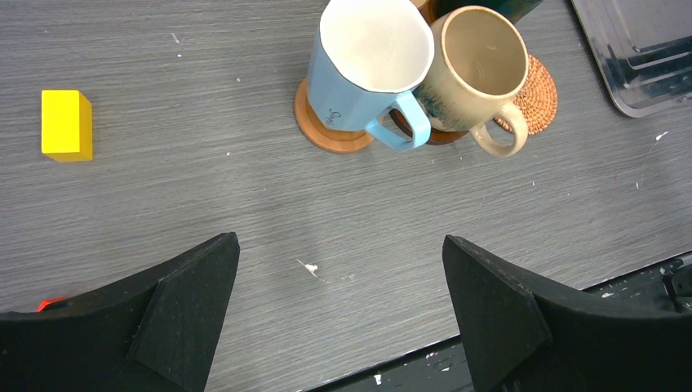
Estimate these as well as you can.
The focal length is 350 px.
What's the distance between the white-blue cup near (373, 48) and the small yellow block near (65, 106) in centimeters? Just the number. 23.8
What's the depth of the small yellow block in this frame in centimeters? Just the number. 26.8
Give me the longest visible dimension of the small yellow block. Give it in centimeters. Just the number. 5.5
